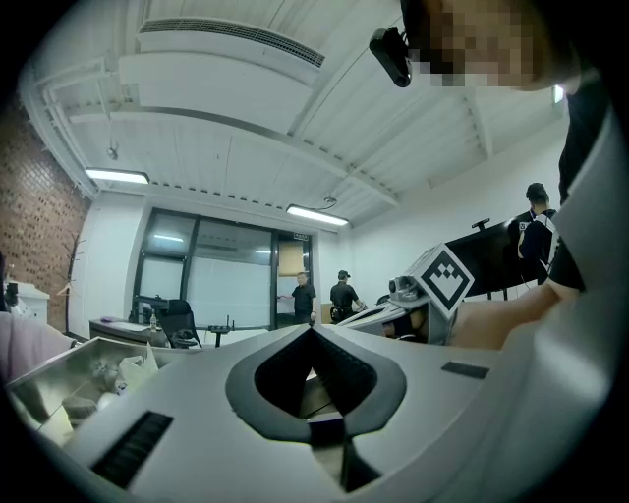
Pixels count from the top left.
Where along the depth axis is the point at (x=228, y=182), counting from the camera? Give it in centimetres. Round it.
220

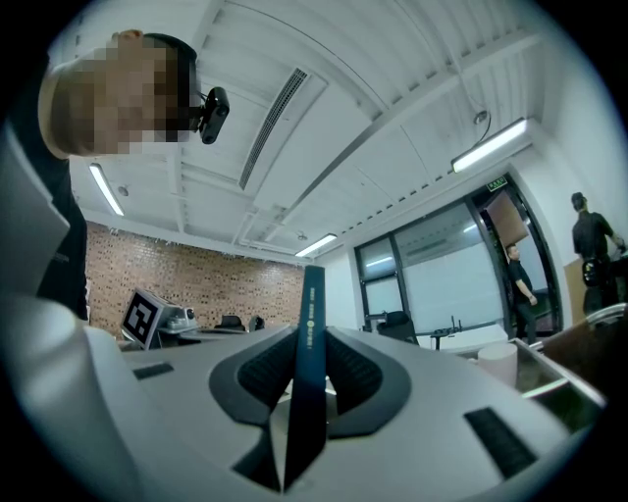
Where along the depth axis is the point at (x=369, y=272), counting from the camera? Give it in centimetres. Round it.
332

